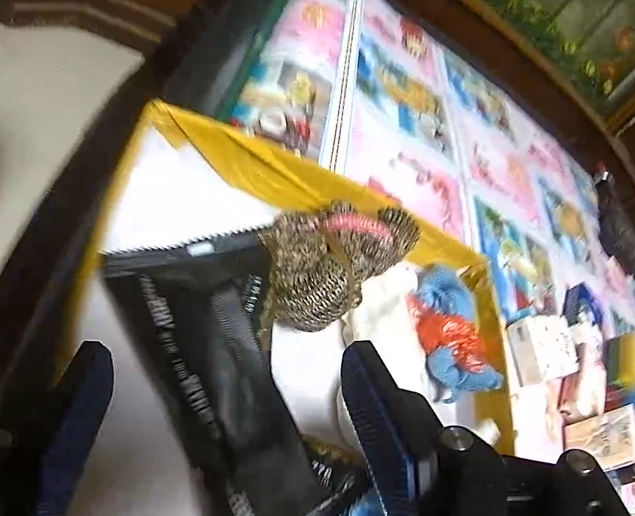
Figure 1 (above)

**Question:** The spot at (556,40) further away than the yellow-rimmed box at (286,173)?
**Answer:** yes

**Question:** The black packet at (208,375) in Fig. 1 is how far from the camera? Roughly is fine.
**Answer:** Depth: 15 centimetres.

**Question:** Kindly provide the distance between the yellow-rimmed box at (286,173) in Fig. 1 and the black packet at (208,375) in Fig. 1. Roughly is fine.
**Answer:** Straight line: 11 centimetres.

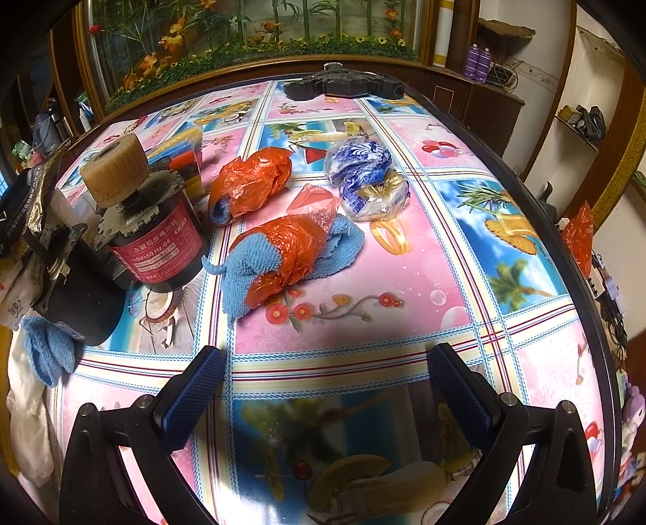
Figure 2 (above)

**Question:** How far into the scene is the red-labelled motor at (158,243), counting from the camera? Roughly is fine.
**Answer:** Roughly 11 centimetres from the viewpoint.

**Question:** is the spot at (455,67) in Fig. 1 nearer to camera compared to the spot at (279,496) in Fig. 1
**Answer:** no

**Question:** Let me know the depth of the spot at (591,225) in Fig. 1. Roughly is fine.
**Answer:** It's roughly 63 centimetres from the lens.

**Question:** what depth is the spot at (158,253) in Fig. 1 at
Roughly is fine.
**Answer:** 17 centimetres or so.

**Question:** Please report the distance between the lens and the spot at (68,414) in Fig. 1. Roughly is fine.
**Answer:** Close to 8 centimetres.

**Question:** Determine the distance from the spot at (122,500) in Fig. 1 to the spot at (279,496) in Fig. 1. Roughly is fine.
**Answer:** Estimated: 6 centimetres.

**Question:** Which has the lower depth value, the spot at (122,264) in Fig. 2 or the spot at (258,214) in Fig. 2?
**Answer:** The nearer one is the spot at (122,264) in Fig. 2.

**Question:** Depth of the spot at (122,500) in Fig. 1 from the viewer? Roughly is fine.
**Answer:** Maybe 14 centimetres.

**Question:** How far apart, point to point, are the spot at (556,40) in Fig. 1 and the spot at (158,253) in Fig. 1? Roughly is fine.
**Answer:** That's roughly 160 centimetres.

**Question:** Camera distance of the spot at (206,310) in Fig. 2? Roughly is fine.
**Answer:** Depth: 14 centimetres.

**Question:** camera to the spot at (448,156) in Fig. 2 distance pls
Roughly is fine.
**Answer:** Somewhere near 22 centimetres.

